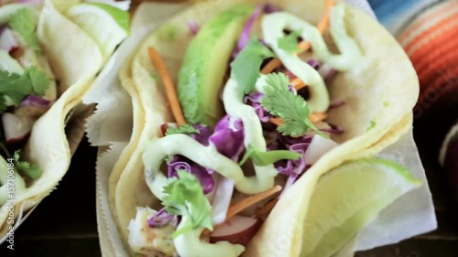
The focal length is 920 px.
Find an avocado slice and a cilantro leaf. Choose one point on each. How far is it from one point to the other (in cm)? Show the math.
Avocado slice: at (209, 65), depth ≈ 42.7 cm
Cilantro leaf: at (188, 202), depth ≈ 37.0 cm
Difference in the image plane ≈ 6.0 cm
Depth difference = 42.7 − 37.0 = 5.7 cm
Distance = √(difference in the image plane² + depth difference²) = √(6.0² + 5.7²) = 8.3 cm
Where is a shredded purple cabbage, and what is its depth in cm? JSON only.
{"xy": [192, 170], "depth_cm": 39.4}
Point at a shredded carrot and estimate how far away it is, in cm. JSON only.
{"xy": [168, 85], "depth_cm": 43.4}
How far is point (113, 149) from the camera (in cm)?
41.6
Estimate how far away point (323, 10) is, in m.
0.449
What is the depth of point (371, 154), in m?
0.395
